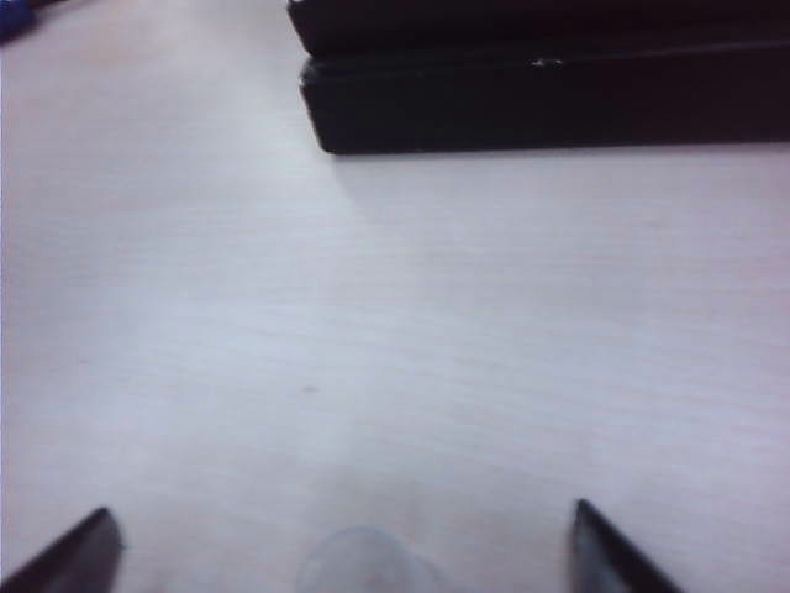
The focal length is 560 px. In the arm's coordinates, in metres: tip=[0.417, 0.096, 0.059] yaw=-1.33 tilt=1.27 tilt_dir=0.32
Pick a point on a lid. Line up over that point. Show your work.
Lid: pixel (361, 562)
Where the gripper would land: (385, 552)
Error right in the picture ~ -0.005 m
Error up in the picture ~ -0.002 m
Picture right, in the arm's axes = (cos(yaw), sin(yaw)) = (cos(-1.33), sin(-1.33)) = (0.238, -0.971)
Picture up, in the arm's axes = (-sin(yaw), cos(yaw)) = (0.971, 0.238)
Move = error right * picture right + error up * picture up = -0.005 * (0.238, -0.971) + (-0.002) * (0.971, 0.238) = (-0.003, 0.004) m
Goal = tip + move = (0.417, 0.096) + (-0.003, 0.004) = (0.414, 0.100) m
Length of the move = sqrt((-0.003)**2 + 0.004**2) = 0.005 m
Lined up before moving (within 0.02 m)? 0.005 < 0.02, so yes
